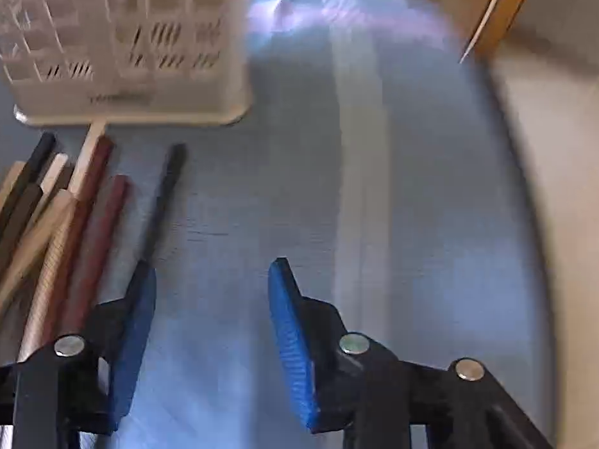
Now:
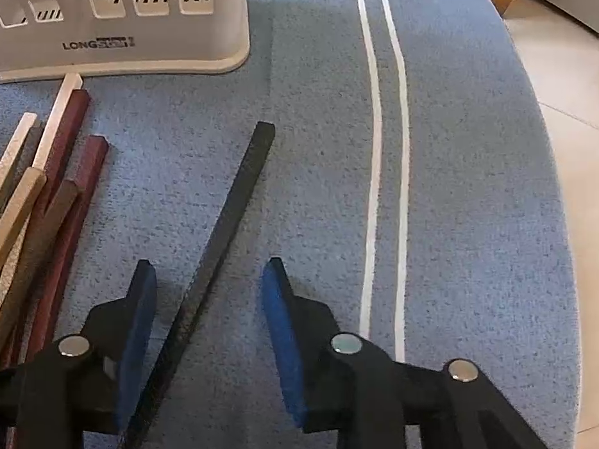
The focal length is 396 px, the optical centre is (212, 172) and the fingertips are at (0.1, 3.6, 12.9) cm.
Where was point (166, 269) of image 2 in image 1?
[177, 287]
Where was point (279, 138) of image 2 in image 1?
[275, 176]
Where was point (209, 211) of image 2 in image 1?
[215, 238]
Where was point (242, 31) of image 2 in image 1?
[243, 90]
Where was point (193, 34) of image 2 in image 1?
[203, 92]
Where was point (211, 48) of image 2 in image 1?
[218, 103]
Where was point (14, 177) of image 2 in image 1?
[44, 209]
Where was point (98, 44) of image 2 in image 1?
[121, 98]
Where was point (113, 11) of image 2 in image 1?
[136, 71]
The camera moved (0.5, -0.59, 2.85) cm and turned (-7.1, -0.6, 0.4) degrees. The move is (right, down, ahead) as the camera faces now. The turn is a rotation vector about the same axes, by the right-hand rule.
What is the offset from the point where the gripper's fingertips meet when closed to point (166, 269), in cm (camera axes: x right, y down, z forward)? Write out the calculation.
Match in image 1: (177, 287)
Lens distortion: small
Without the rotation = (177, 287) rotated by (7.1, 0.6, -0.4) degrees = (183, 236)
Parallax in y = 236 − 269 = -33 px
Pixels from centre = 236 − 172 = 64 px
Depth = (focal length × move down − pixels from centre × move ahead) / parallax = (396 × (-0.59) − 64 × 2.85) / (-33) = (-233.64 − 182.4) / (-33) = -416.04 / (-33) = 12.6 cm
Right of the camera = (x − centre x) × depth / focal length = (166 − 212) × 12.6 / 396 = -1.5 cm
Down from the camera = (y − centre y) × depth / focal length = (269 − 172) × 12.6 / 396 = 3.1 cm
Offset = (right, down, depth) − fingertips = (-1.5, 3.1, 12.6) − (0.1, 3.6, 12.9) = (-1.6, -0.5, -0.3) cm
Between the fingers? yes
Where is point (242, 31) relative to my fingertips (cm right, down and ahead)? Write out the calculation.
Match in image 1: (243, 90)
Lens distortion: small
Without the rotation = (243, 90) rotated by (7.1, 0.6, -0.4) degrees = (248, 37)
Parallax in x = 248 − 242 = 6 px, too small to triangulate
Depth ≈ 16.3 cm
Right of the camera ≈ 1.3 cm
Down from the camera ≈ -6.1 cm
Offset = (right, down, depth) − fingertips = (1.3, -6.1, 16.3) − (0.1, 3.6, 12.9) = (1.2, -9.7, 3.4) cm
Between the fingers? no
